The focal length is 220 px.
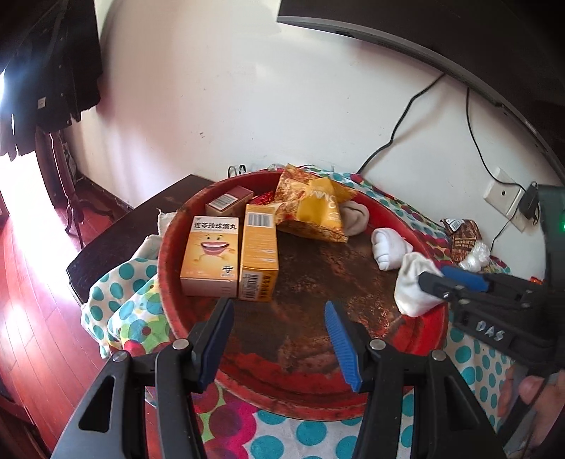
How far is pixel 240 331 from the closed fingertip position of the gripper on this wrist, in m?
0.071

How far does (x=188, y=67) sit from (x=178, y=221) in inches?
21.33

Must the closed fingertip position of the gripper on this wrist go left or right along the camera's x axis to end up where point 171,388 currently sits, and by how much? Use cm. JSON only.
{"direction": "left", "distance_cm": 3.3}

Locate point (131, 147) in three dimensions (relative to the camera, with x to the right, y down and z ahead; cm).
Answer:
(-64.6, -42.4, 72.0)

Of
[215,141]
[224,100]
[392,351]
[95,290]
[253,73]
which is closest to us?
[392,351]

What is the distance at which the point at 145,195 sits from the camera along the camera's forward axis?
86.7 centimetres

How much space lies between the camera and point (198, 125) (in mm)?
533

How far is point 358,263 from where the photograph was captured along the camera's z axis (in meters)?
0.264

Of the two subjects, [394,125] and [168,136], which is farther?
[168,136]

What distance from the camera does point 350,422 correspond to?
127 millimetres

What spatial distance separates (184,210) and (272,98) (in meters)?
0.361

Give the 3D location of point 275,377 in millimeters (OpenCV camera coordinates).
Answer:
(-2, 108, 152)

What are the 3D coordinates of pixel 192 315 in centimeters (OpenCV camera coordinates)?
(-7.7, 6.4, 17.8)

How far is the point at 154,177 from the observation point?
75.9 centimetres

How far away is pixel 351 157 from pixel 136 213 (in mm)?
537

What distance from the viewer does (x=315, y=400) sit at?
0.140m

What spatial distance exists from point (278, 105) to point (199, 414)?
0.536 m

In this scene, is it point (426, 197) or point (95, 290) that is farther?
point (426, 197)

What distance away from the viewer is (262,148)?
0.503 metres

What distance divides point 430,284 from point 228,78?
0.577 metres

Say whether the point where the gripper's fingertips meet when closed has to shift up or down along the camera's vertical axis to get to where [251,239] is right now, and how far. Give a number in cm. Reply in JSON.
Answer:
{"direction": "up", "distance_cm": 3.8}

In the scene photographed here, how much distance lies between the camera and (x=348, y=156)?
0.426 meters

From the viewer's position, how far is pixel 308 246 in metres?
0.270

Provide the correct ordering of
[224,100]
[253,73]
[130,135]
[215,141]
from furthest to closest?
[130,135], [215,141], [224,100], [253,73]

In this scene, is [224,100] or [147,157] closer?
[224,100]

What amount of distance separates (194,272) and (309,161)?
39.4 centimetres

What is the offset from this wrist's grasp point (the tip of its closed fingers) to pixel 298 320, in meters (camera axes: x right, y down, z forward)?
(0.019, 0.037, 0.065)
